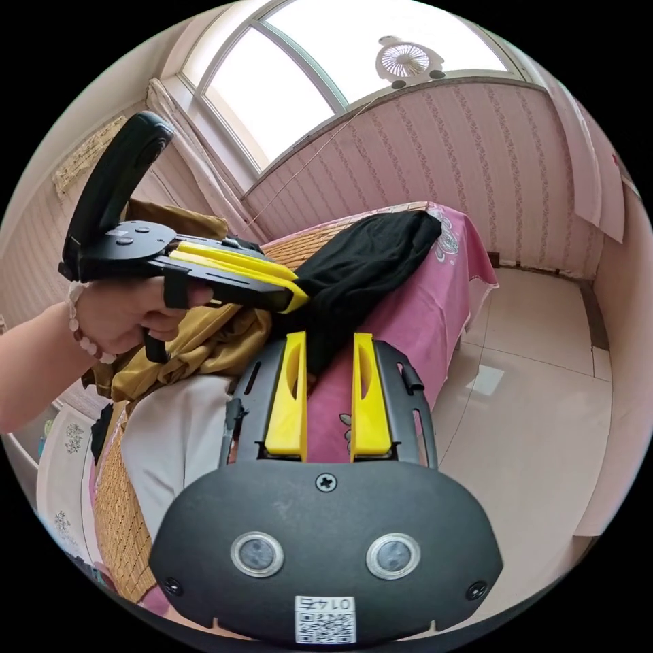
Length of the straight line joining the spot at (382, 473) and the spot at (230, 495) in cm? Tell me briefly. -> 4.4 cm
Which is closer to where the photo was taken from, the spot at (382, 473) or the spot at (447, 224)? Tell me briefly. -> The spot at (382, 473).
What's the z-distance of the spot at (327, 492) from the camera in cm? Tell me briefly. -> That's 4.1 cm.
What's the distance to the spot at (230, 495) from the camera position in cm? Tell me briefly. -> I'd estimate 3.8 cm.
For this image, determine the depth of the spot at (279, 489). Give it in cm. Tell me briefly. -> Depth: 4.1 cm.
For the log: distance between the spot at (447, 224) and the spot at (457, 226) in cm? Tell me briefly. -> I'd say 5.6 cm.
